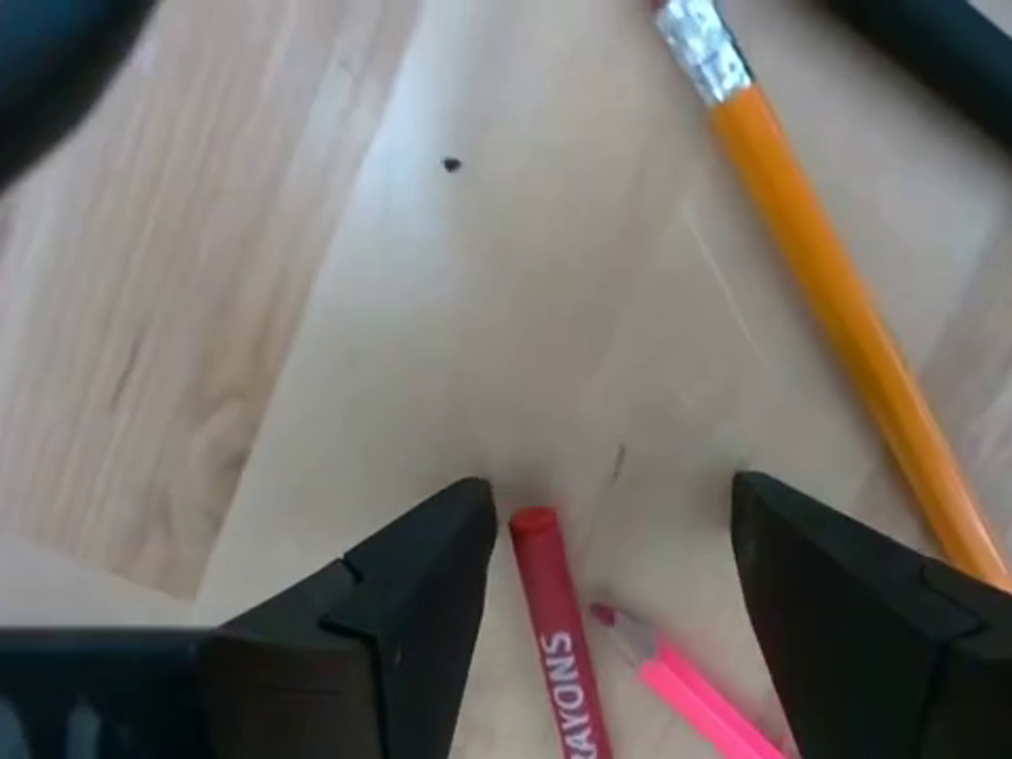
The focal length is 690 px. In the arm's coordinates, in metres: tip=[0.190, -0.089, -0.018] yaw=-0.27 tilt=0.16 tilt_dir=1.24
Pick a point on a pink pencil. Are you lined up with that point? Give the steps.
Pink pencil: pixel (690, 692)
Going straight down, the gripper lands at: (613, 505)
Offset right in the picture ≈ 0.012 m
Offset up in the picture ≈ -0.030 m
Picture right, in the arm's axes = (cos(yaw), sin(yaw)) = (cos(-0.27), sin(-0.27)) = (0.964, -0.267)
Picture up, in the arm's axes = (-sin(yaw), cos(yaw)) = (0.267, 0.964)
Move = offset right × picture right + offset up × picture up = 0.012 × (0.964, -0.267) + (-0.030) × (0.267, 0.964) = (0.004, -0.032) m
Goal = tip + move = (0.190, -0.089) + (0.004, -0.032) = (0.194, -0.121) m
Length of the move = √(0.004² + (-0.032)²) = 0.032 m
Lined up (within 0.02 m)? 0.032 ≥ 0.02, so no
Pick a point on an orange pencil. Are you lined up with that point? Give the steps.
Orange pencil: pixel (831, 285)
Going straight down, the gripper lands at: (613, 505)
Offset right in the picture ≈ 0.029 m
Offset up in the picture ≈ 0.035 m
Picture right, in the arm's axes = (cos(yaw), sin(yaw)) = (cos(-0.27), sin(-0.27)) = (0.964, -0.267)
Picture up, in the arm's axes = (-sin(yaw), cos(yaw)) = (0.267, 0.964)
Move = offset right × picture right + offset up × picture up = 0.029 × (0.964, -0.267) + 0.035 × (0.267, 0.964) = (0.037, 0.026) m
Goal = tip + move = (0.190, -0.089) + (0.037, 0.026) = (0.227, -0.063) m
Length of the move = √(0.037² + 0.026²) = 0.045 m
Lined up (within 0.02 m)? 0.045 ≥ 0.02, so no
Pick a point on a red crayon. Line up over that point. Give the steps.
Red crayon: pixel (555, 646)
Going straight down, the gripper lands at: (613, 505)
Offset right in the picture ≈ -0.010 m
Offset up in the picture ≈ -0.020 m
Picture right, in the arm's axes = (cos(yaw), sin(yaw)) = (cos(-0.27), sin(-0.27)) = (0.964, -0.267)
Picture up, in the arm's axes = (-sin(yaw), cos(yaw)) = (0.267, 0.964)
Move = offset right × picture right + offset up × picture up = -0.010 × (0.964, -0.267) + (-0.020) × (0.267, 0.964) = (-0.015, -0.017) m
Goal = tip + move = (0.190, -0.089) + (-0.015, -0.017) = (0.175, -0.106) m
Length of the move = √((-0.015)² + (-0.017)²) = 0.023 m
Lined up before the move (within 0.02 m)? 0.023 ≥ 0.02, so no
